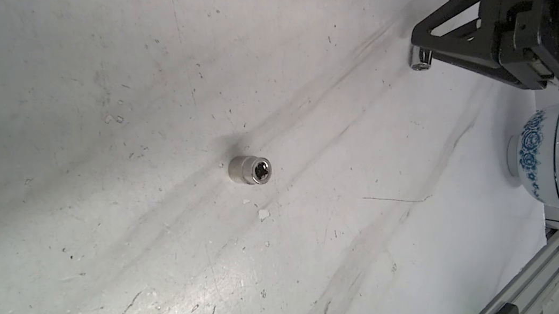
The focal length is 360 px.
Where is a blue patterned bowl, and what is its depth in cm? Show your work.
Position in the image: (551, 159)
Edges: (548, 107), (548, 205)
Span in the image = 205 - 107 = 98 px
Actual span ~ 10.2 cm
Distance = focal length * actual span / span in the image = 360 * 10.2 / 98 = 37.5 cm
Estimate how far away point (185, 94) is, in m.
0.20
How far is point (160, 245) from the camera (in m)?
0.19
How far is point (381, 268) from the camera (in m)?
0.30
